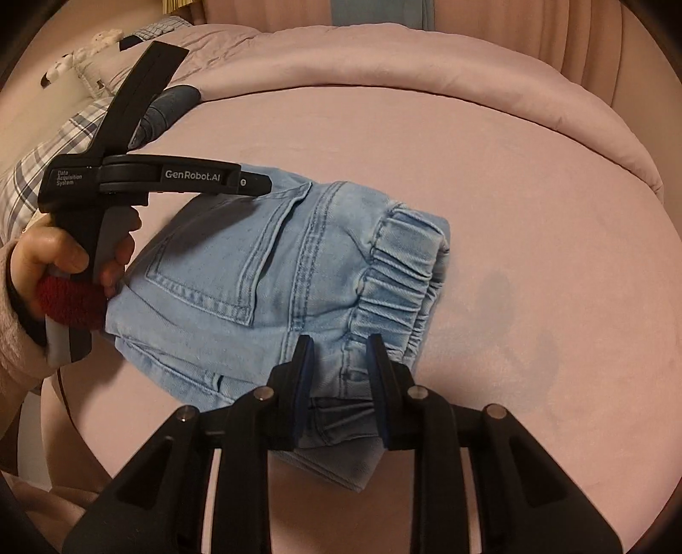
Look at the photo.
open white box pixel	not in view
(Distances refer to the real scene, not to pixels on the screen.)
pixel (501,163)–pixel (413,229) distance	22.0cm
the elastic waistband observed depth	12.7cm
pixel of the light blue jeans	(273,272)
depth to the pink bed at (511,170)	23.7cm
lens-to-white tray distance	not in view
